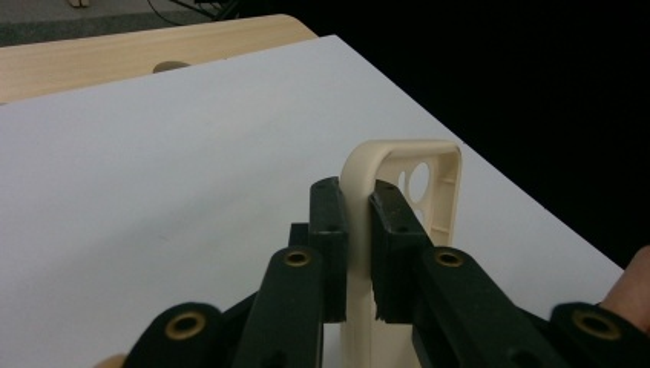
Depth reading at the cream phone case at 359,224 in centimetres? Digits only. 9.9
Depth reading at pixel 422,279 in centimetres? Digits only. 7.1
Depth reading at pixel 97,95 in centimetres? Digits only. 28.6
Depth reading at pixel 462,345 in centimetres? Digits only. 5.3
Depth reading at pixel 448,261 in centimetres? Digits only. 7.3
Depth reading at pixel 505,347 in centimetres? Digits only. 4.9
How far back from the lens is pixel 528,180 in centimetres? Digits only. 76.4
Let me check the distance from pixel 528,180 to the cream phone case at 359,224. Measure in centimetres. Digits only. 80.9
